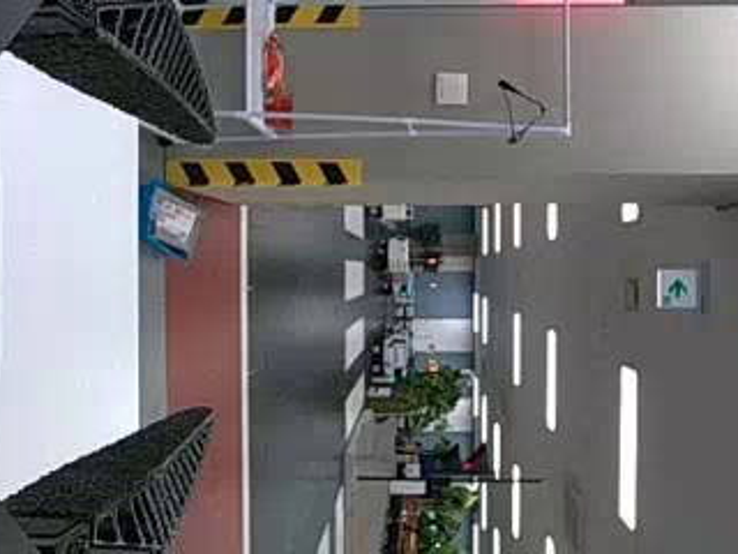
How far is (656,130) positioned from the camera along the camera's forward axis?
1.851 metres

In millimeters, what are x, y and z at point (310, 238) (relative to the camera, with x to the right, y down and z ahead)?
(-541, -360, 4799)

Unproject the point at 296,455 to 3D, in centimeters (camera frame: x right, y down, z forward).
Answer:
(-60.4, 151.7, 430.7)

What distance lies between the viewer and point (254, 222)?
3.275 meters

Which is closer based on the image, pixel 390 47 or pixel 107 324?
pixel 107 324

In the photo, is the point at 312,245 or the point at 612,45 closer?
the point at 612,45

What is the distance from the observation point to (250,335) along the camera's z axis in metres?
3.199

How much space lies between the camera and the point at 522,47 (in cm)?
191.9

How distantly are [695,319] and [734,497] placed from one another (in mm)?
987

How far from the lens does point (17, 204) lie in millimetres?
340

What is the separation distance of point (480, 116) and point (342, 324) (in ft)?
15.735

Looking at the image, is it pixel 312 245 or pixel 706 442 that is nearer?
pixel 706 442

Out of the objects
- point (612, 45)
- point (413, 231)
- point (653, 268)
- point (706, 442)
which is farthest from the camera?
point (413, 231)

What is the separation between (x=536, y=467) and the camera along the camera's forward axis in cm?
714.0

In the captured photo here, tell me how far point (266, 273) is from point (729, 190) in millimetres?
2757

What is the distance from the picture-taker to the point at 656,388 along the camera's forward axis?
335.4 cm

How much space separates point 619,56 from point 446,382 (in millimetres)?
8282

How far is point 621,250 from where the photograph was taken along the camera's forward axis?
4.000m

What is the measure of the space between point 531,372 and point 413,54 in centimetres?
634.4

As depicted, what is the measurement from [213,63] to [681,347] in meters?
3.068

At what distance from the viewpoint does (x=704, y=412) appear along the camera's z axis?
8.977 ft

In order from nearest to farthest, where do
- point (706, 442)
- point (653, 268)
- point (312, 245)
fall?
1. point (706, 442)
2. point (653, 268)
3. point (312, 245)

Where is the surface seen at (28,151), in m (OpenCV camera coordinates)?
(-0.223, -0.083, 0.349)
